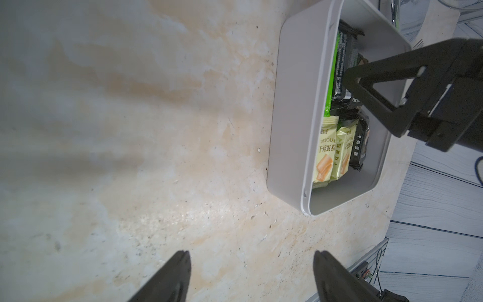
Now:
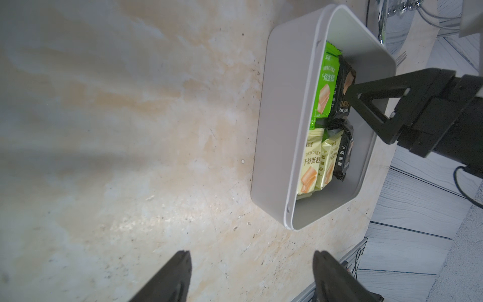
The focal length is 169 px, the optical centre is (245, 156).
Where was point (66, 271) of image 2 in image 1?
[104, 244]
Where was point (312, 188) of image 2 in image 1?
[327, 177]
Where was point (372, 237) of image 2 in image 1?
[393, 237]
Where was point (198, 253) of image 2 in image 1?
[218, 238]
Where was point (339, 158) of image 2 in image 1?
[355, 147]
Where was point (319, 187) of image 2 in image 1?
[335, 177]
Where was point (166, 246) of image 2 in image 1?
[189, 229]
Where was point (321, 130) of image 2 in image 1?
[336, 118]
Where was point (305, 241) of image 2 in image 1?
[321, 236]
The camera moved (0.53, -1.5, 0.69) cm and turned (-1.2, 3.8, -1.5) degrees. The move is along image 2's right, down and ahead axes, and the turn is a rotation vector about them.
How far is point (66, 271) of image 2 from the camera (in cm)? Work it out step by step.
Same point in image 1: (104, 244)
Lens distortion: small, but non-square pixels can throw off triangulation
Depth ≈ 11.0 cm
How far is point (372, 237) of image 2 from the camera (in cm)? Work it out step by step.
Same point in image 1: (393, 237)
Lens distortion: small, but non-square pixels can throw off triangulation
Depth ≈ 66.5 cm
